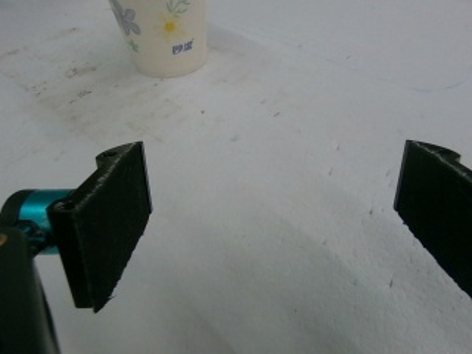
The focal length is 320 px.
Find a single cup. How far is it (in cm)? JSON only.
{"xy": [160, 34], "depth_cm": 19.4}
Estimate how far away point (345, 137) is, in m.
0.171
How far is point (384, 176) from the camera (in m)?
0.152
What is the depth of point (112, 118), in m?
0.189
